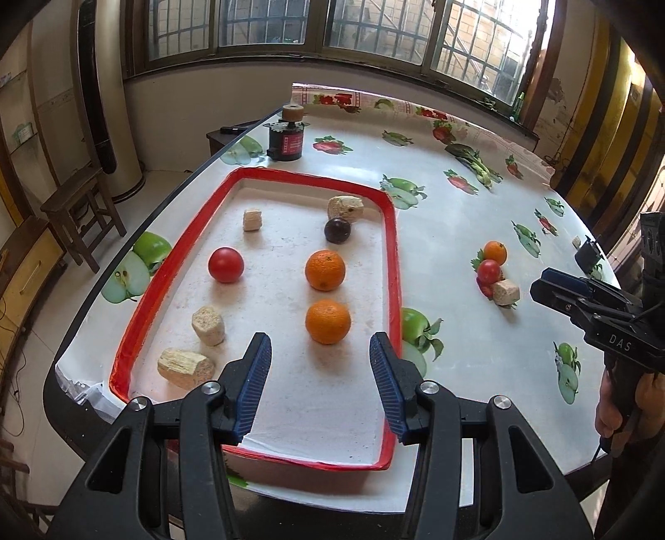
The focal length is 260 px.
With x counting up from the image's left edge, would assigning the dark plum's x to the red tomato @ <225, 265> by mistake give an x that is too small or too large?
Too large.
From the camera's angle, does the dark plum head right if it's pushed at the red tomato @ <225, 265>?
No.
